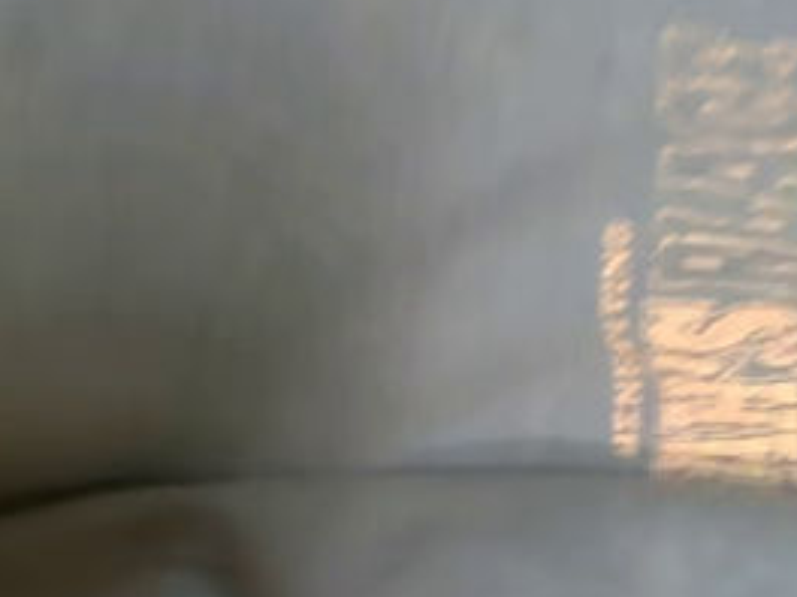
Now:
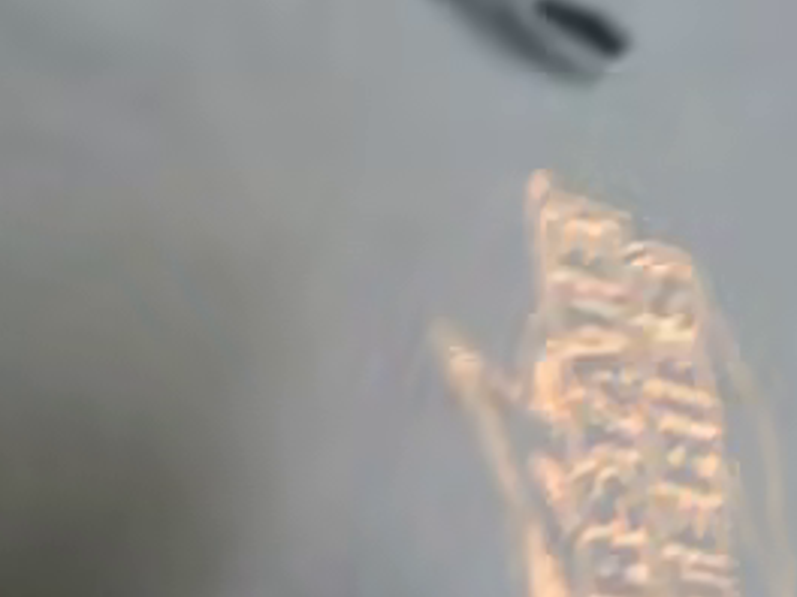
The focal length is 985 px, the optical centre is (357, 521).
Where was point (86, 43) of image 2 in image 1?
out of view
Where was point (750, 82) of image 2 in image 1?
out of view
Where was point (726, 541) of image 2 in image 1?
out of view
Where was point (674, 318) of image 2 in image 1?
out of view
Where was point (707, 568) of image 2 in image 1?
out of view
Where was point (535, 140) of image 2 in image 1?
out of view
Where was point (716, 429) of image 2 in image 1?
out of view
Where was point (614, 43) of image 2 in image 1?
out of view
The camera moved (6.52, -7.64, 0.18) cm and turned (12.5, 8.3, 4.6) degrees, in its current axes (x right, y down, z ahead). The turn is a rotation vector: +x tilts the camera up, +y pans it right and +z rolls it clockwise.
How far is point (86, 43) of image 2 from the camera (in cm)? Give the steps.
Same point in image 1: out of view, so can't triangulate
Depth by eye ≈ 15.6 cm
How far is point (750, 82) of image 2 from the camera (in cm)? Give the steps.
Same point in image 1: out of view, so can't triangulate
Depth by eye ≈ 18.6 cm
